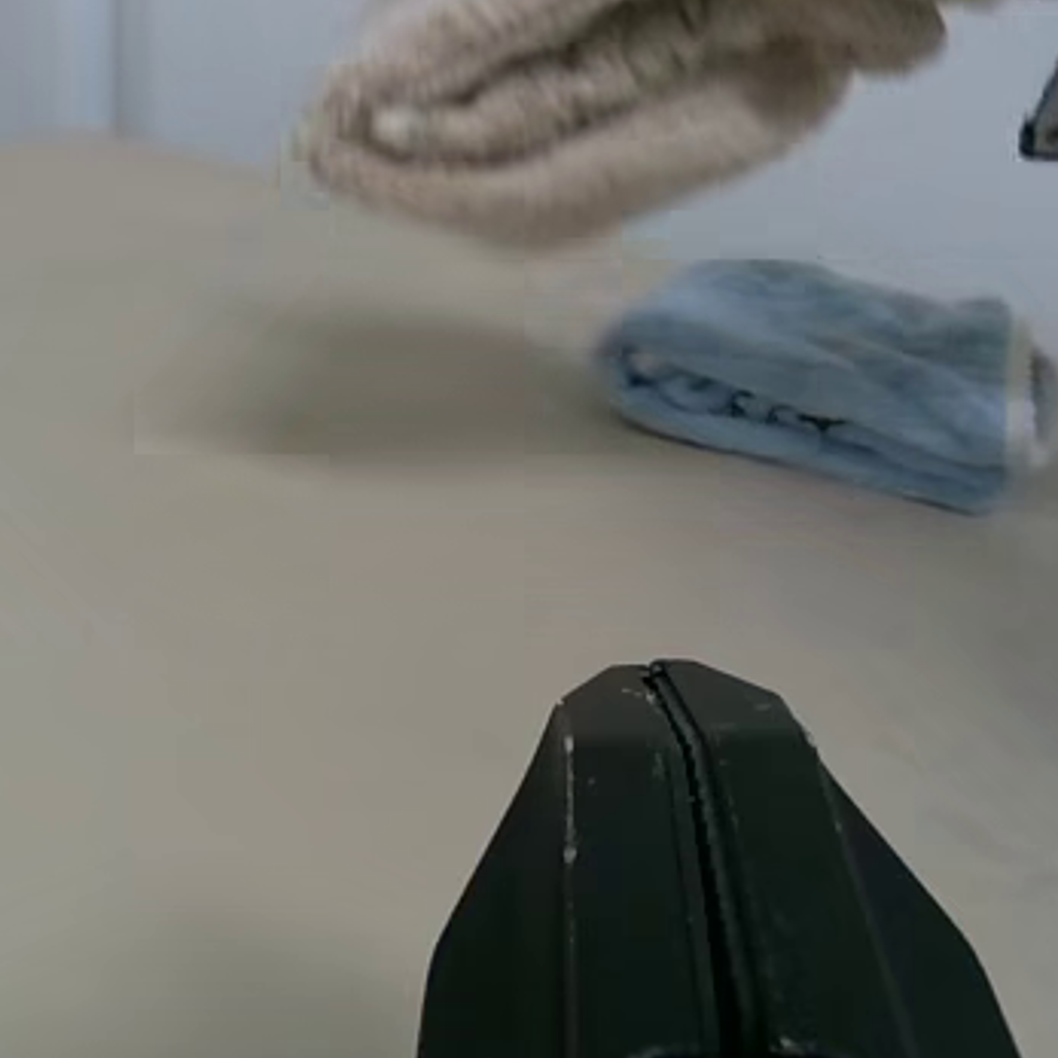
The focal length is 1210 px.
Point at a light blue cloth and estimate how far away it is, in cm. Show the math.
Pixel: (830, 382)
Edges: (620, 317), (1055, 425)
Span in the image = √((1055 - 620)² + (425 - 317)²) = 448 px
Real span ≈ 15.1 cm
Depth = focal length · real span / span in the image = 1210 · 15.1 / 448 = 40.8 cm
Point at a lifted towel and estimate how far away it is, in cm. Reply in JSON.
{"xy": [620, 38], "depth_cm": 25.8}
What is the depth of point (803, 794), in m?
0.07
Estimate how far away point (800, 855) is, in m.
0.07
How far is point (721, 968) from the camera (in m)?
0.06
